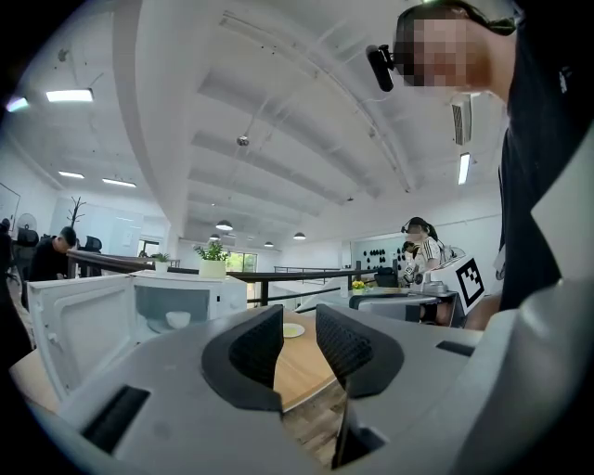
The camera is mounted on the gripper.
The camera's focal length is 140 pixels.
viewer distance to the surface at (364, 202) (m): 5.02
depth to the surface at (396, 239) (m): 4.90
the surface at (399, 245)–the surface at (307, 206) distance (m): 4.06
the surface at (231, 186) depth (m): 4.12
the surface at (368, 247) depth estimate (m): 5.56
